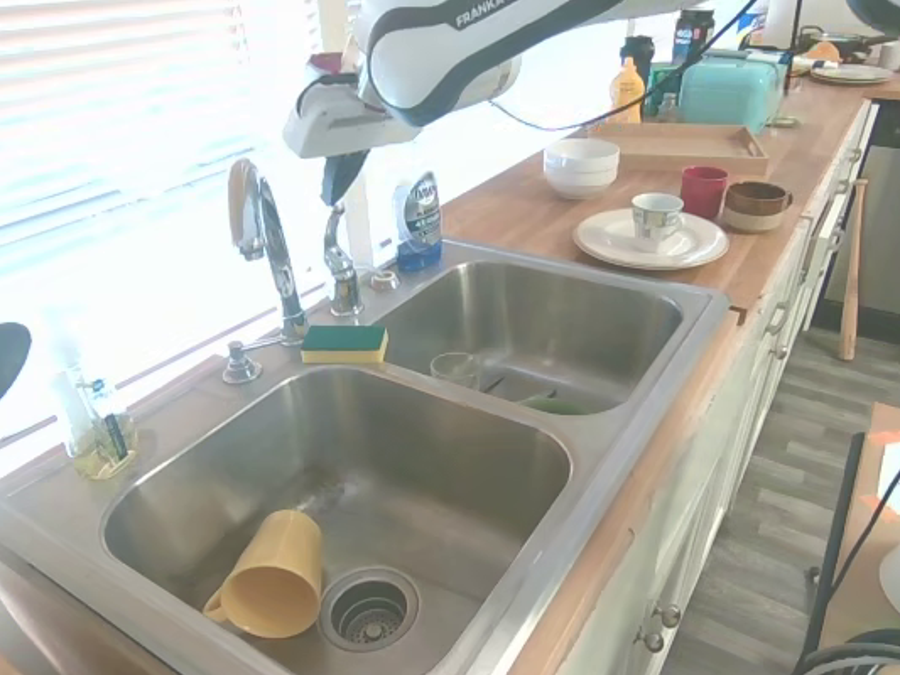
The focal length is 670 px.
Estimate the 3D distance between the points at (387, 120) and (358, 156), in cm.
5.8
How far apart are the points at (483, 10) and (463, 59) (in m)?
0.041
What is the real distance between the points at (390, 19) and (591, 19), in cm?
17.6
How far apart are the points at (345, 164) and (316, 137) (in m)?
0.089
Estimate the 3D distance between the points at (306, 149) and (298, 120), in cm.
3.1
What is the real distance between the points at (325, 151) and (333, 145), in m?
0.012
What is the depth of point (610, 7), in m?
0.526
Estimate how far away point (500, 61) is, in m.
0.565
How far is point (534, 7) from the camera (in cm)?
53.2
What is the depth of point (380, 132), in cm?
80.2
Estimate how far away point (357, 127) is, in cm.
76.4
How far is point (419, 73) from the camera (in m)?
0.583
